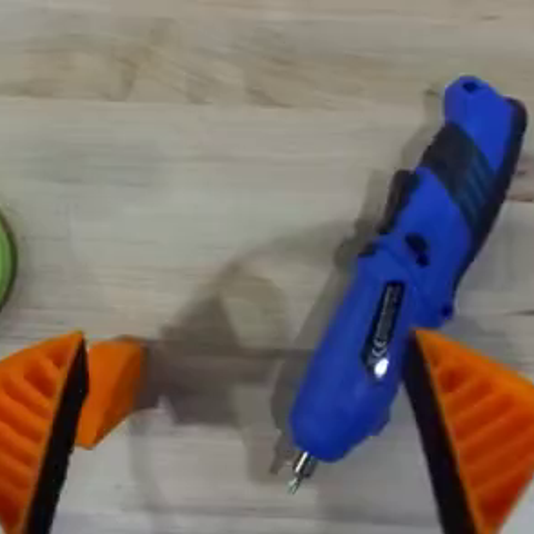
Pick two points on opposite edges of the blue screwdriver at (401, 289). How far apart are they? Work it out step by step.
True span ≈ 19.9 cm
Edges: (324, 460), (494, 89)
Span in pixels = sqrt((494 - 324)^2 + (460 - 89)^2) = 408 px
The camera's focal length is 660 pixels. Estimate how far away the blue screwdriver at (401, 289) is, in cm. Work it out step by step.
Distance = focal length * true span / span in pixels = 660 * 19.9 / 408 = 32.2 cm
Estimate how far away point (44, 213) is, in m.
0.37
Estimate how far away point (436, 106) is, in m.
0.36
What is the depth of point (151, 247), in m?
0.36
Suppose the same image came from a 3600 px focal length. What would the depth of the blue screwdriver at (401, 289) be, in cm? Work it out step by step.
Distance = focal length * true span / span in pixels = 3600 * 19.9 / 408 = 175.6 cm
